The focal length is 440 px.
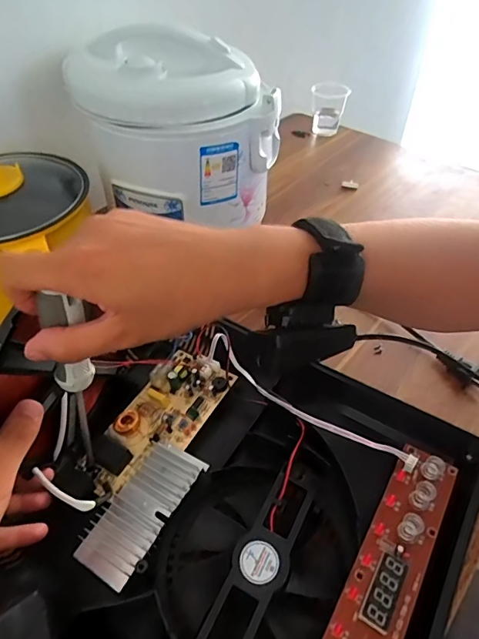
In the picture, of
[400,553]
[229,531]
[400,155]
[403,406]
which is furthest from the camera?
[400,155]

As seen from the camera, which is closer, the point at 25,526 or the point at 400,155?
the point at 25,526

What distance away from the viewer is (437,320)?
319 mm

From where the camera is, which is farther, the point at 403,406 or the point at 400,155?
the point at 400,155

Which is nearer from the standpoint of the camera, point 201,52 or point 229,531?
point 229,531

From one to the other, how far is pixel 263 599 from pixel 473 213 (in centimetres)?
62.0

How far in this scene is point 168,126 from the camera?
43.4cm

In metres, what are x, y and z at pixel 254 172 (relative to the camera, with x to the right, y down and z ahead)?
(0.017, -0.166, 0.500)

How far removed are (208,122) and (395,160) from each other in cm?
44.0

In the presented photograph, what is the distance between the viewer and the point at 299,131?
0.876 m

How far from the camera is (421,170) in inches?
29.10

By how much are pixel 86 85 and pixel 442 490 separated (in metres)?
0.475

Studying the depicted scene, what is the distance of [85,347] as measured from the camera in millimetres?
237

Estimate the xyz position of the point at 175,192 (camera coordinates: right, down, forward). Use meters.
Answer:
(-0.069, -0.137, 0.476)

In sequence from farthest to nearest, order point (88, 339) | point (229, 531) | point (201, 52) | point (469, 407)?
point (201, 52) → point (469, 407) → point (229, 531) → point (88, 339)

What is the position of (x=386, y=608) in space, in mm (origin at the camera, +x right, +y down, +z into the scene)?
(86, 170, 259)

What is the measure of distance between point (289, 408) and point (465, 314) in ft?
0.490

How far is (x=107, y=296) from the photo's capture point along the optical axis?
22.3 cm

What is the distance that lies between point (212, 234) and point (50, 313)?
0.100 meters

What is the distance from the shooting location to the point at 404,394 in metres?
0.435

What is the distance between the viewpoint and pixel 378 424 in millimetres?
373

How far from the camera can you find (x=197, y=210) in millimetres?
491

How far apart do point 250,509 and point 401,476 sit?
11.4cm
